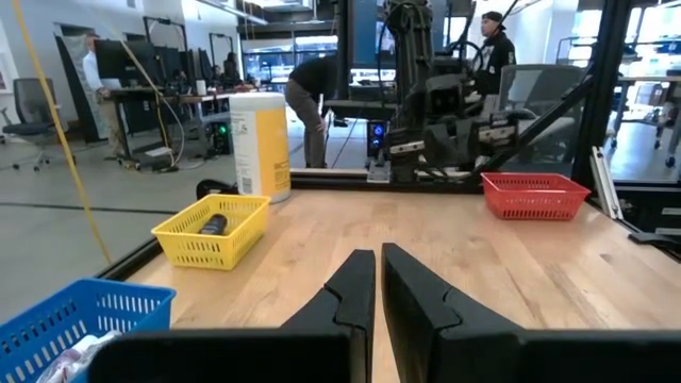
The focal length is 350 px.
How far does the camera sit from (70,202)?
2826 mm

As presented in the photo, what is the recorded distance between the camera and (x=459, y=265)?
0.463m

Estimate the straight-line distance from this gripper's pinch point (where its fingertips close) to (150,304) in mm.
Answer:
302

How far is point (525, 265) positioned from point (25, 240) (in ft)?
9.579

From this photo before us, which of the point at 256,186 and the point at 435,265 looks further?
the point at 256,186

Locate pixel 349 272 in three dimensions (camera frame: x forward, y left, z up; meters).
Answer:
(0.083, -0.001, -0.019)

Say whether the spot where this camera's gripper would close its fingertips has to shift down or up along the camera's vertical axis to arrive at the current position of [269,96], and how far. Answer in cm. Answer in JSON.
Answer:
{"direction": "up", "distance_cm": 20.6}

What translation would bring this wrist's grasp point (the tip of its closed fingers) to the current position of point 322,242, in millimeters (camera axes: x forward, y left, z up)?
(429, 42, -54)

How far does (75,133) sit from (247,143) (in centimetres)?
444.0

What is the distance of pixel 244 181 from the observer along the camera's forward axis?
703 millimetres

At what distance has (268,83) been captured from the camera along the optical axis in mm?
4284

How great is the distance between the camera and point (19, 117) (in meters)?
3.599

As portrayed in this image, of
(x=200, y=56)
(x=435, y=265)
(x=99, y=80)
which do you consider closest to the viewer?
(x=435, y=265)

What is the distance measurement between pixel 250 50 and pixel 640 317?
457.0 cm

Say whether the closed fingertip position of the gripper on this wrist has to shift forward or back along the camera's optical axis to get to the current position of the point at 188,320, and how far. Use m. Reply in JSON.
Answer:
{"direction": "forward", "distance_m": 0.256}

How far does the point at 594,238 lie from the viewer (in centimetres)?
52.6

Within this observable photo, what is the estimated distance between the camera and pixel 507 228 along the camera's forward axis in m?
0.571

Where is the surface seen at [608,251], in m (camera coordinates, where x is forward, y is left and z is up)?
(0.486, -0.377, -0.080)

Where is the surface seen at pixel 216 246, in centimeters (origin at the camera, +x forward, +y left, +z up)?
(44.2, 16.3, -6.6)

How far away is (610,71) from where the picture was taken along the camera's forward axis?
0.611m

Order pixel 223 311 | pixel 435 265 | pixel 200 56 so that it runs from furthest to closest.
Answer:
pixel 200 56 > pixel 435 265 > pixel 223 311

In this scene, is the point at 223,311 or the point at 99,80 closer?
the point at 223,311

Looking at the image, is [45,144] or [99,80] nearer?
[99,80]

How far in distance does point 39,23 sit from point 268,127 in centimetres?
447.4

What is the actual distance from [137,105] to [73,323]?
4.176 metres

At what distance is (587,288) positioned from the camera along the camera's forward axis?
1.326ft

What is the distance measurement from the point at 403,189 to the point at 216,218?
398mm
